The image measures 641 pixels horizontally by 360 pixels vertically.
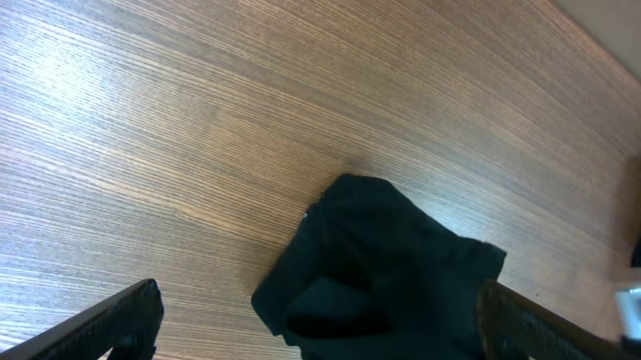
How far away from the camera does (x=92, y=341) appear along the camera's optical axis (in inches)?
2.67

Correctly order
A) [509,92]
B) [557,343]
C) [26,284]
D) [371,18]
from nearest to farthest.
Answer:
[557,343] < [26,284] < [371,18] < [509,92]

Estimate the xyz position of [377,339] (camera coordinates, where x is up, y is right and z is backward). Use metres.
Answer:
(-0.165, 0.058, -0.336)

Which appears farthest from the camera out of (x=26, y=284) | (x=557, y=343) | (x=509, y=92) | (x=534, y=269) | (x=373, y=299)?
(x=534, y=269)

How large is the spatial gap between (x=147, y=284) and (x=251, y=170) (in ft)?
0.69

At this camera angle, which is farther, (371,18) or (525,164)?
(525,164)

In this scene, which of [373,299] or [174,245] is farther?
[373,299]

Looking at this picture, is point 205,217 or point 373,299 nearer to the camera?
point 205,217

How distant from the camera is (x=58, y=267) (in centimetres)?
25.2

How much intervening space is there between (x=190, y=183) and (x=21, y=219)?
12.1 cm

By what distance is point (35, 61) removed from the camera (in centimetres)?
23.2

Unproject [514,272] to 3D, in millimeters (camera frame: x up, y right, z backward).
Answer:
(-122, 256, -428)

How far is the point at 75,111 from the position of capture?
0.799 feet

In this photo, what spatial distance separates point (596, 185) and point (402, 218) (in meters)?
0.34

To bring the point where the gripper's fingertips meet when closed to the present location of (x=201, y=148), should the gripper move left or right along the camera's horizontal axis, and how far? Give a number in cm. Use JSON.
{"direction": "left", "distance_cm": 10.1}

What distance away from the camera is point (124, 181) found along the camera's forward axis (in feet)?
0.85

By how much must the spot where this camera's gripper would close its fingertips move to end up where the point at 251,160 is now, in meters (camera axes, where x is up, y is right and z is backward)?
(0.052, -0.061, -0.198)

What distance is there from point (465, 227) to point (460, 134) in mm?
112

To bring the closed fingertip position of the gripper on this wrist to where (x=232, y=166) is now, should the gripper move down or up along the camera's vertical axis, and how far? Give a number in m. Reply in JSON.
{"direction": "up", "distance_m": 0.046}

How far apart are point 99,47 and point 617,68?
616 mm

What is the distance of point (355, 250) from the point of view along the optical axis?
1.079 ft

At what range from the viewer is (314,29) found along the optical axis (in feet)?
0.98

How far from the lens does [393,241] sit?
33.9 centimetres

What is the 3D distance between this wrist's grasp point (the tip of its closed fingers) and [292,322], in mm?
244

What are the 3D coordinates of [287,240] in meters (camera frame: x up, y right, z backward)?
(-0.058, -0.032, -0.314)

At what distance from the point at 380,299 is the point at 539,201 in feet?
0.86

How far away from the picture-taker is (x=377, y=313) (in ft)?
1.11
